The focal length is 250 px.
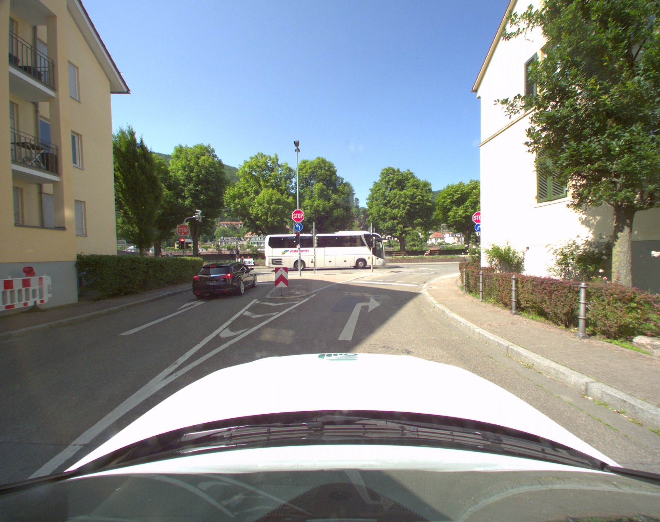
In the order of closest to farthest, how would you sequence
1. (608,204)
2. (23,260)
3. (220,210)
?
(608,204), (23,260), (220,210)

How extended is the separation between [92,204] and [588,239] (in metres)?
18.6

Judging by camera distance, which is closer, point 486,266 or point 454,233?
point 486,266

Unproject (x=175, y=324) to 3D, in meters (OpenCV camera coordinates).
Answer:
(-3.95, 1.57, 6.11)

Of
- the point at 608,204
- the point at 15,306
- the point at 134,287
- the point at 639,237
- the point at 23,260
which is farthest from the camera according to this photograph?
the point at 134,287

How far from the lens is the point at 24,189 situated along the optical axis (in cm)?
846

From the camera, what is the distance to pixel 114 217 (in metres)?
12.1

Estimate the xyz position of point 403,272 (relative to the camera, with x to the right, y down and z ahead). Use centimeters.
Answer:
(577, 107, 2074)

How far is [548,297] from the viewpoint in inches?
189

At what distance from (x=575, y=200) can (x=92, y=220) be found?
17.1m

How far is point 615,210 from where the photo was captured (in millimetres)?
5071

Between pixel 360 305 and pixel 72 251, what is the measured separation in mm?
10288

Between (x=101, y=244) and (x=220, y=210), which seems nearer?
(x=101, y=244)

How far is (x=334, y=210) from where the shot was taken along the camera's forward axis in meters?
35.2

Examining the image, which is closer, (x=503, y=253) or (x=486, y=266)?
(x=503, y=253)

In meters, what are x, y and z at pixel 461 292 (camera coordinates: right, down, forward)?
(4.79, 1.22, 9.35)

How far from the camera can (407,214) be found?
133 feet

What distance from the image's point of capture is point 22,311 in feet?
23.8

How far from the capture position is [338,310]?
7.29m

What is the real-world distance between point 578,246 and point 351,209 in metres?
31.0

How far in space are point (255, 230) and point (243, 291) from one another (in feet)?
92.7

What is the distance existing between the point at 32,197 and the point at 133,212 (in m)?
9.56

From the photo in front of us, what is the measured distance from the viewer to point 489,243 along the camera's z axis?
10752 mm
